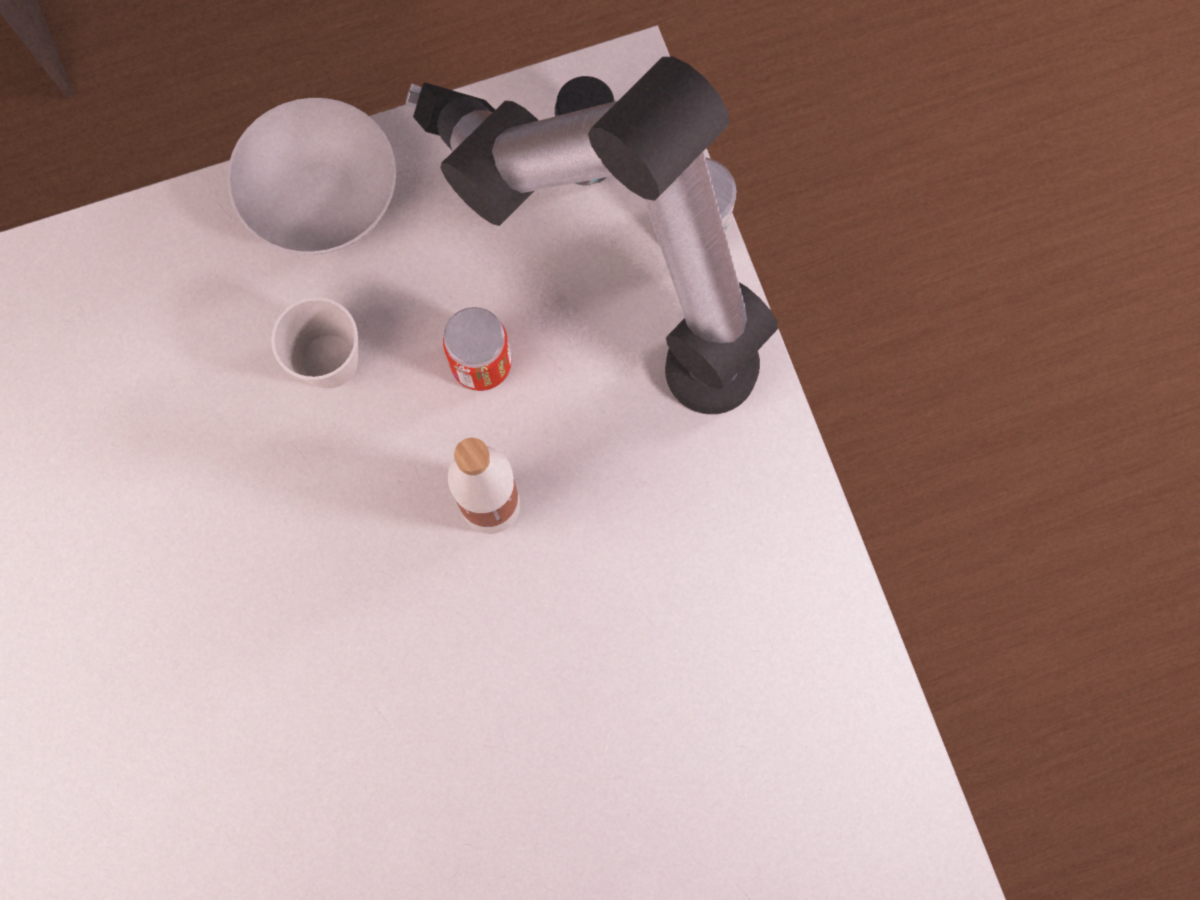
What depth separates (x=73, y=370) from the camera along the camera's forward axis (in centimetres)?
144.1

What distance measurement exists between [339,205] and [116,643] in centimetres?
51.0

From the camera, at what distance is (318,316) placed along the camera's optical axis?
1.409 metres

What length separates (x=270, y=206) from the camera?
1.474m

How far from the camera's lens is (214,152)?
7.735 ft

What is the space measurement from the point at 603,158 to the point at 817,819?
26.80 inches

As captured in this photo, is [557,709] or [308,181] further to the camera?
[308,181]

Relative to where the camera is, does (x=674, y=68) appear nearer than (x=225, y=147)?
Yes

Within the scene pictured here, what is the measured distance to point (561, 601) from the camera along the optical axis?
138.9 cm

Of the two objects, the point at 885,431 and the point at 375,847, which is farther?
the point at 885,431

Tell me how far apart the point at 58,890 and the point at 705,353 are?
0.805 m

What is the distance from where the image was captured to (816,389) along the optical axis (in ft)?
7.436

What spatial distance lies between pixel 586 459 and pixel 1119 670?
45.82 inches

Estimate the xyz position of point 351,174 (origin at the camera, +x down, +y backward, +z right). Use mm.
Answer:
(-298, -1488, -269)

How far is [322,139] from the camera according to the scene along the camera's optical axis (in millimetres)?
1489

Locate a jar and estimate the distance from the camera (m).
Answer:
[477,349], 1.350 m

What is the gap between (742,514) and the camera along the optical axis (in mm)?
1410

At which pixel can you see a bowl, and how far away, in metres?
[311, 176], 1.488 metres

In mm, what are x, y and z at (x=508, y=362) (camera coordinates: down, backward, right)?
(-90, -1411, -94)
